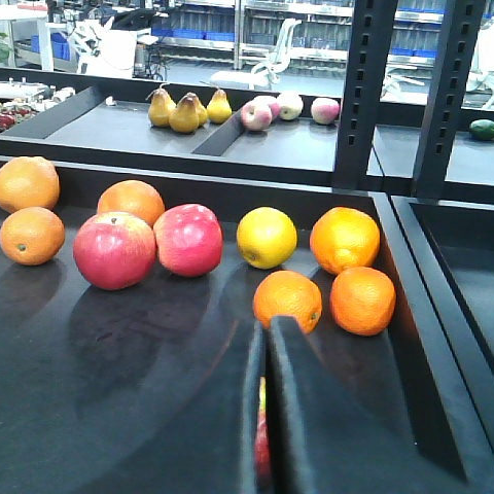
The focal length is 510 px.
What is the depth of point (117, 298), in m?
0.617
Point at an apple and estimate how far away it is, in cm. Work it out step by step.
Location: (113, 242)
Edge pixels: (73, 251), (155, 251)
Span in pixels = 155 - 73 = 82 px
Physical span ≈ 9.4 cm
Distance from the camera = focal length · physical span / span in pixels = 510 · 9.4 / 82 = 58.5 cm
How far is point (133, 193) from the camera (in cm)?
71.9
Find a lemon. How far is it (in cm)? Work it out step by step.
Location: (267, 234)
Edge pixels: (267, 207), (267, 269)
Span in pixels = 269 - 207 = 62 px
Physical span ≈ 8.4 cm
Distance from the camera = focal length · physical span / span in pixels = 510 · 8.4 / 62 = 69.1 cm
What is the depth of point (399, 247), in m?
0.650
